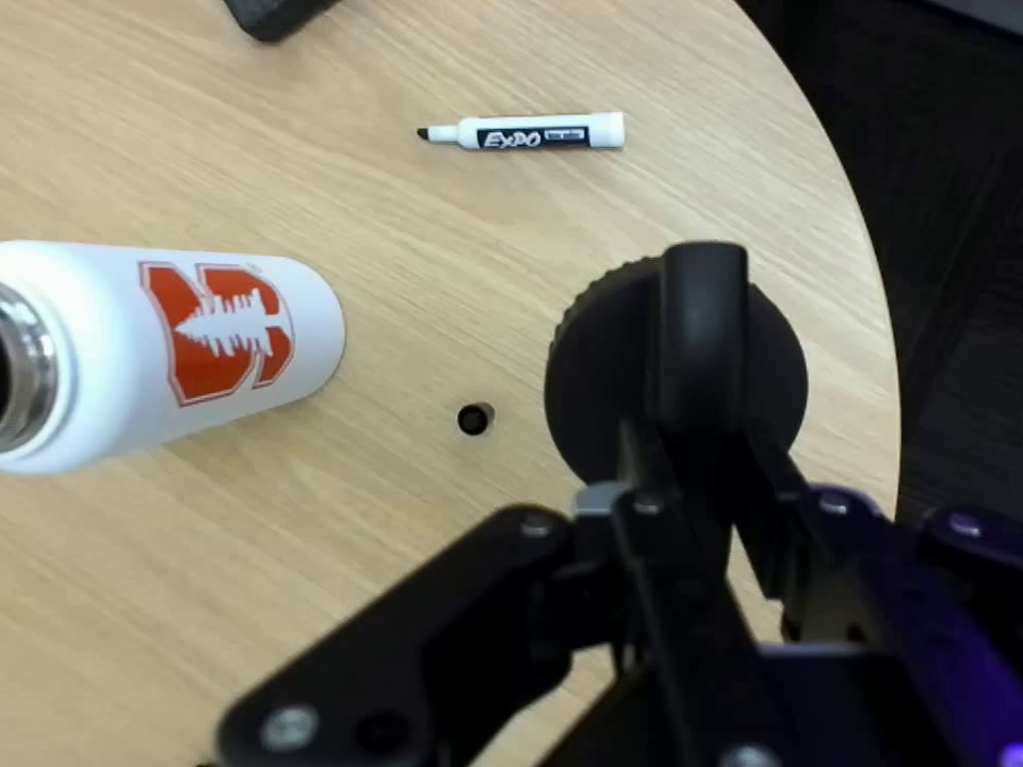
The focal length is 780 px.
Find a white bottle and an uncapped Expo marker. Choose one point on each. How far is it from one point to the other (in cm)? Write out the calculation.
White bottle: at (109, 352), depth ≈ 28.9 cm
Uncapped Expo marker: at (533, 131), depth ≈ 43.0 cm
Gap across the image ≈ 20.0 cm
Depth gap = 43.0 - 28.9 = 14.1 cm
Straight-line distance = sqrt(gap across the image^2 + depth gap^2) = sqrt(20.0^2 + 14.1^2) = 24.5 cm
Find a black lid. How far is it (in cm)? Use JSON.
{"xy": [705, 331], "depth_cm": 16.7}
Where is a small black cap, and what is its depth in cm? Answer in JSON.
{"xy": [472, 418], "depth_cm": 45.1}
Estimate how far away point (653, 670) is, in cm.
8.5
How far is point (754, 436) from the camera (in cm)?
15.7
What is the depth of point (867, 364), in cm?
43.8
